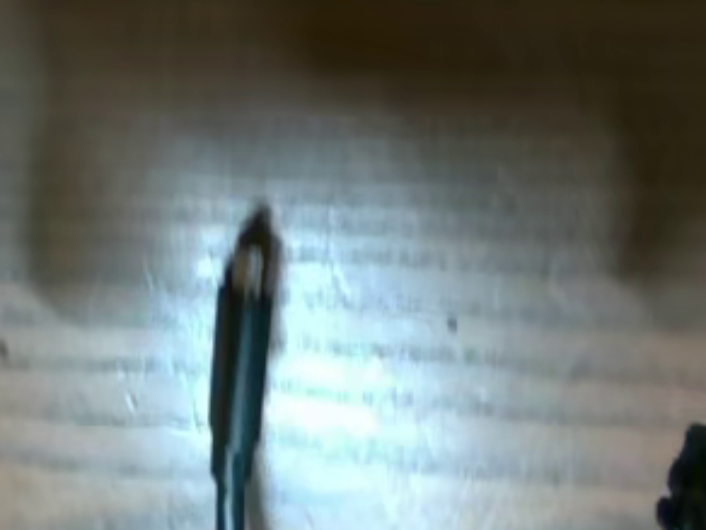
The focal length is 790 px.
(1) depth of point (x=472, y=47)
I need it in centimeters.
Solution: About 10.5 centimeters from the camera.
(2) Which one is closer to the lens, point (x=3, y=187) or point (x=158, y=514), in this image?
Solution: I'd say point (x=3, y=187).
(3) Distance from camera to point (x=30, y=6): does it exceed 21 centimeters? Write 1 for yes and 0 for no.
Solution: 0
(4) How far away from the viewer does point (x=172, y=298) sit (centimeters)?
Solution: 12.1 centimeters or so.
